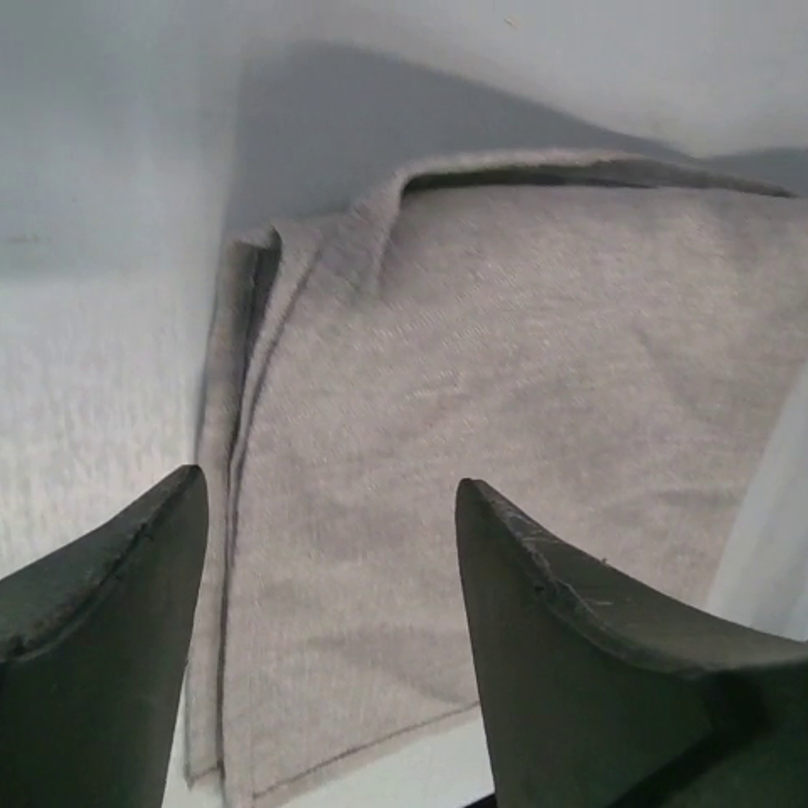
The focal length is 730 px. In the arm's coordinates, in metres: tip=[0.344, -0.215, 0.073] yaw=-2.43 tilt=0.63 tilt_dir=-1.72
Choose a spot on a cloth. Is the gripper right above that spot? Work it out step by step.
Cloth: pixel (534, 329)
Where the gripper would land: (217, 376)
Error right in the picture ≈ 0.113 m
Error up in the picture ≈ -0.007 m (measured parallel to the ground, though from here the point appears above the landing spot)
Picture right, in the arm's axes = (cos(yaw), sin(yaw)) = (cos(-2.43), sin(-2.43)) = (-0.757, -0.653)
Picture up, in the arm's axes = (-sin(yaw), cos(yaw)) = (0.653, -0.757)
Move = error right · picture right + error up · picture up = 0.113 · (-0.757, -0.653) + (-0.007) · (0.653, -0.757) = (-0.090, -0.068) m
New position = tip + move = (0.344, -0.215) + (-0.090, -0.068) = (0.254, -0.283) m
Distance to move = √((-0.090)² + (-0.068)²) = 0.113 m
Lined up (within 0.02 m)? 0.113 ≥ 0.02, so no
